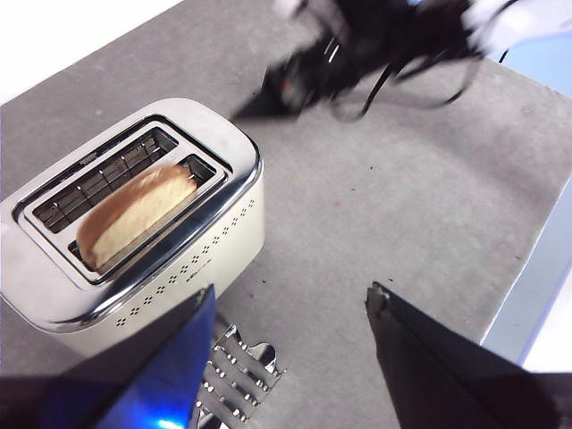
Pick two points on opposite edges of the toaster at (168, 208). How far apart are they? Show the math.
Actual size ≈ 24.8 cm
Edges: (9, 304), (259, 154)
Size in pixels = √((259 - 9)² + (304 - 154)²) = 292 px
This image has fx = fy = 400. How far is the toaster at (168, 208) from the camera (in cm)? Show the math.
Distance from the camera = focal length · actual size / size in pixels = 400 · 24.8 / 292 = 34.0 cm
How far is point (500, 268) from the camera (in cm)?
54.9
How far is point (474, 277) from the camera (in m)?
0.541
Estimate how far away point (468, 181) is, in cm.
62.5
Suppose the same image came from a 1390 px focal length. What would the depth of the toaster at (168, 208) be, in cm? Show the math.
Distance from the camera = focal length · actual size / size in pixels = 1390 · 24.8 / 292 = 118.1 cm
